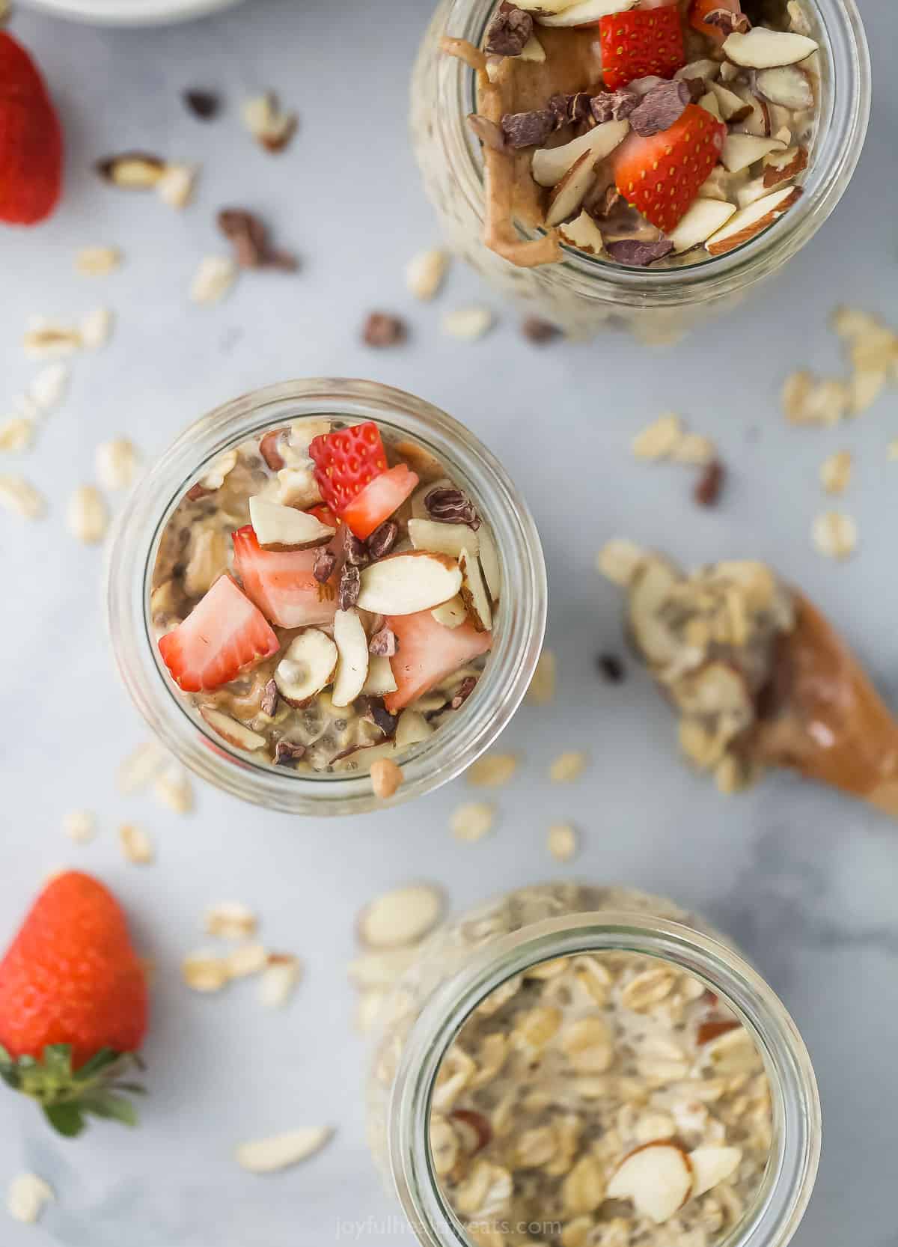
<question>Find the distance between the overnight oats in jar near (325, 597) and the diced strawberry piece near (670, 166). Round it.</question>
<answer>~11 cm</answer>
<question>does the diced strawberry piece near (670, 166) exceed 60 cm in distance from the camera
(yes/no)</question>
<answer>no</answer>
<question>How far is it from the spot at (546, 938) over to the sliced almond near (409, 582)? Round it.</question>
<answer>~8 cm</answer>
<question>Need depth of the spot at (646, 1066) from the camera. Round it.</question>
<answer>~41 cm</answer>
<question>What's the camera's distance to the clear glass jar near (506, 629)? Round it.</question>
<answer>~40 cm</answer>
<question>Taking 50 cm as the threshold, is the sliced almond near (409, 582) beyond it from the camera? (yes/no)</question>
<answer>no</answer>
